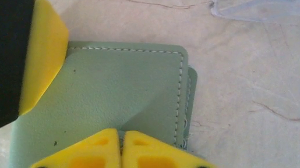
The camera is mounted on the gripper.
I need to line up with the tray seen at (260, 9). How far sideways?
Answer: From here, 0.065 m to the right.
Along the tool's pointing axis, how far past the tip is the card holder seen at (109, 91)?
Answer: Close to 0.011 m.
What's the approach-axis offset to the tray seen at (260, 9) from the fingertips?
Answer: About 0.037 m along the axis.
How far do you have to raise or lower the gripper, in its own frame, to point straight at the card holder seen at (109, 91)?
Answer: Approximately 0.018 m up.
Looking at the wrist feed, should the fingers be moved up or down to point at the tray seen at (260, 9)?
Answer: Up, in the camera frame.
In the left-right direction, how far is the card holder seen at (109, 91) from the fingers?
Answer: About 0.005 m to the left, I think.
